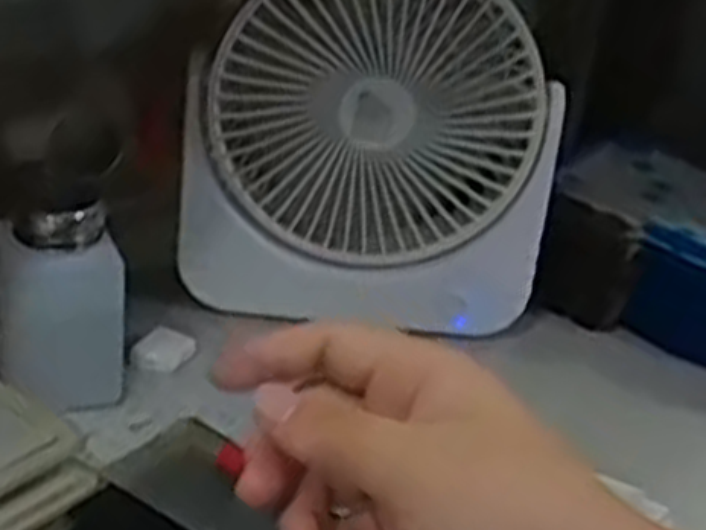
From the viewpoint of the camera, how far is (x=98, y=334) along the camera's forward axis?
0.56 meters

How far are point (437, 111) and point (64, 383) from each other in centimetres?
23.1

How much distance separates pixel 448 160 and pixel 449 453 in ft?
1.00

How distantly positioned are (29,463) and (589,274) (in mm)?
373

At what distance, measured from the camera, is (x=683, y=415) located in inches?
25.77

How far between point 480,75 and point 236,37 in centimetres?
15.2

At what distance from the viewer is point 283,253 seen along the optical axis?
65.2cm

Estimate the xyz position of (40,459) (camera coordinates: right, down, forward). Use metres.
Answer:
(-0.113, 0.070, 0.433)

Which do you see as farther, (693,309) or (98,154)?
(693,309)

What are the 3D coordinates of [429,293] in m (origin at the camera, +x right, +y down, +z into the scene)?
(0.042, 0.016, 0.666)

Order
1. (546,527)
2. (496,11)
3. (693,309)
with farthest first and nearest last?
(693,309), (496,11), (546,527)

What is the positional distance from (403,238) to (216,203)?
3.99 inches

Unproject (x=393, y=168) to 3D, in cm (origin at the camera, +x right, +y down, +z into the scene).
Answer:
(2.1, -5.0, 63.3)

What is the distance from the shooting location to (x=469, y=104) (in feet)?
2.08

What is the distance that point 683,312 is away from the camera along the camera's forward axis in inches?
27.02

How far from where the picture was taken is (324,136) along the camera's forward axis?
24.73 inches

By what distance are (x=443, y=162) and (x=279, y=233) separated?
95mm

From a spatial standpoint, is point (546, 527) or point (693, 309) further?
point (693, 309)

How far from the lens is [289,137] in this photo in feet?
2.07

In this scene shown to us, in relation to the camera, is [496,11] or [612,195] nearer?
[496,11]

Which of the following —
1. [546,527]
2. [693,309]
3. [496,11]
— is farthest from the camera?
[693,309]

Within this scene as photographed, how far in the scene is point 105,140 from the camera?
0.56m

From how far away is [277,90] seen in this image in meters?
0.62
